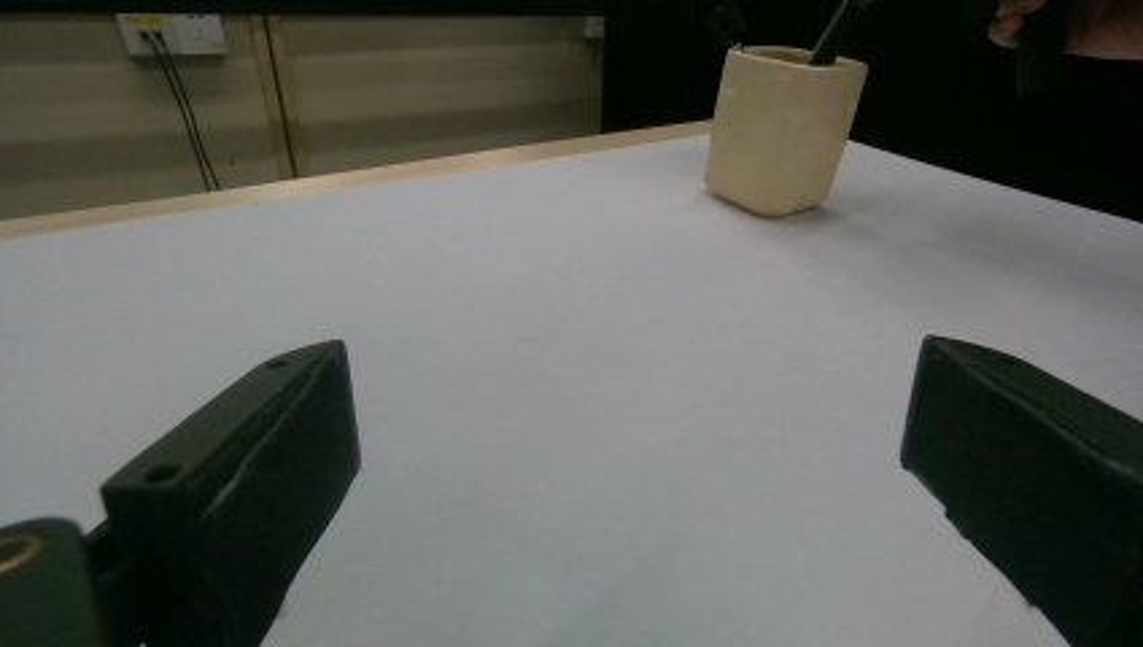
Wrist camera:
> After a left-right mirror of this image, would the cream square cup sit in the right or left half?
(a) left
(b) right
a
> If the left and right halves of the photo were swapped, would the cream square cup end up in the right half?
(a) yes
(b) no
b
